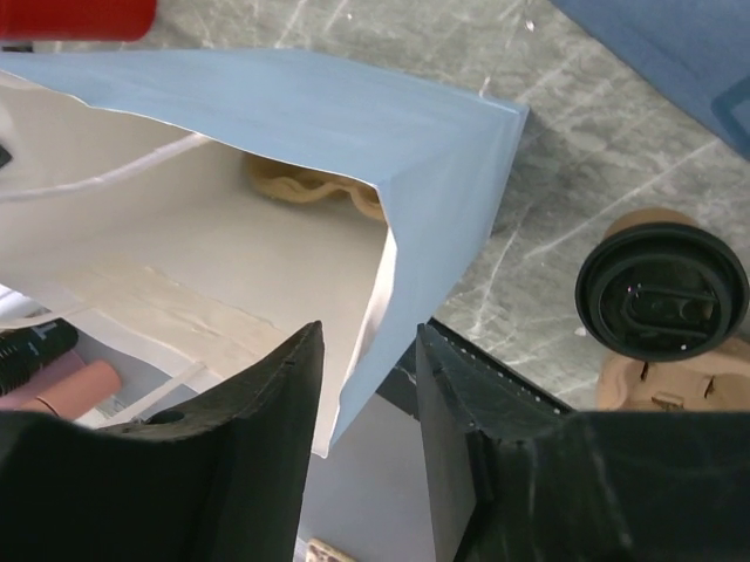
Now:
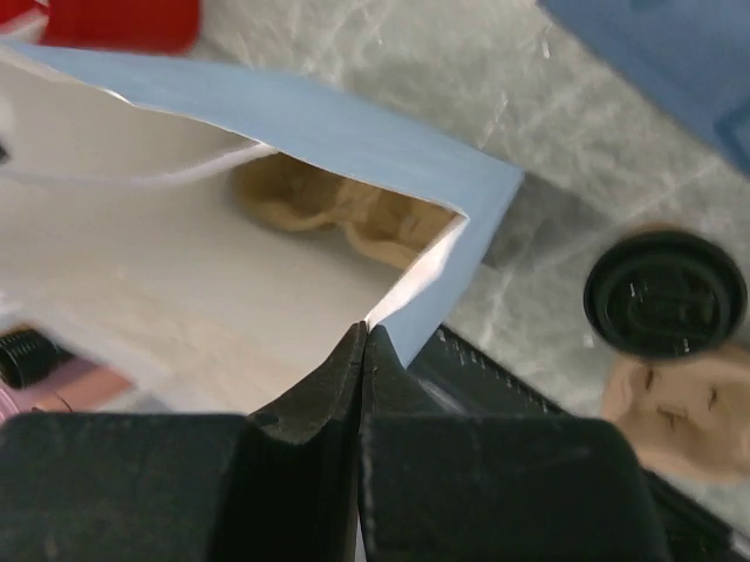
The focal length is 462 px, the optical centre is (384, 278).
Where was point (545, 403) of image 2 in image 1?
[537, 393]
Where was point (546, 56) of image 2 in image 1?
[530, 29]
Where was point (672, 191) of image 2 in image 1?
[666, 172]
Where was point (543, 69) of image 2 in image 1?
[527, 43]
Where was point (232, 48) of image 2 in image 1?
[190, 28]
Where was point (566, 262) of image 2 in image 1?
[556, 250]
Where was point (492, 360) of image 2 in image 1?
[482, 349]
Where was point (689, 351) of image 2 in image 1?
[687, 349]
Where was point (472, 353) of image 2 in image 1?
[462, 343]
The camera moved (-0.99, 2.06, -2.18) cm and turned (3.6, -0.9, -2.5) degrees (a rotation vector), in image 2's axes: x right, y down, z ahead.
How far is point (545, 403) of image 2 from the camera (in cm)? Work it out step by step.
In image 1: (537, 393)
Lens distortion: small
Without the rotation = (537, 393) rotated by (-3.6, 0.9, 2.5) degrees = (542, 432)
Disparity in y = 432 − 403 = 29 px
Pixels from centre = 432 − 278 = 154 px
Depth = (focal length × move down − pixels from centre × move ahead) ÷ disparity = (462 × 2.06 − 154 × (-2.18)) ÷ 29 = (951.72 − (-335.72)) ÷ 29 = 1287.44 ÷ 29 = 44.4 cm
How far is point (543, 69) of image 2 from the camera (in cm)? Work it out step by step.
In image 1: (527, 43)
Lens distortion: small
Without the rotation = (527, 43) rotated by (-3.6, 0.9, 2.5) degrees = (540, 84)
Disparity in y = 84 − 69 = 15 px
Pixels from centre = 84 − 278 = -194 px
Depth = (focal length × move down − pixels from centre × move ahead) ÷ disparity = (462 × 2.06 − (-194) × (-2.18)) ÷ 15 = (951.72 − 422.92) ÷ 15 = 528.8 ÷ 15 = 35.3 cm
